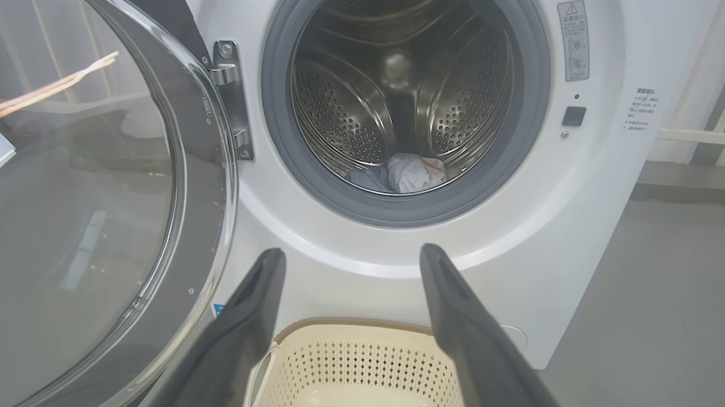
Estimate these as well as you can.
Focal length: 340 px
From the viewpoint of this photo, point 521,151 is 39.5 centimetres away.
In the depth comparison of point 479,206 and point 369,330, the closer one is point 479,206.
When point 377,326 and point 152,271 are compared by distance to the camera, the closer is point 152,271.
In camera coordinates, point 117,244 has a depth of 26.6 centimetres.
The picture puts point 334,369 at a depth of 54.3 centimetres.
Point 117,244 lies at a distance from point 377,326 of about 35.9 centimetres.
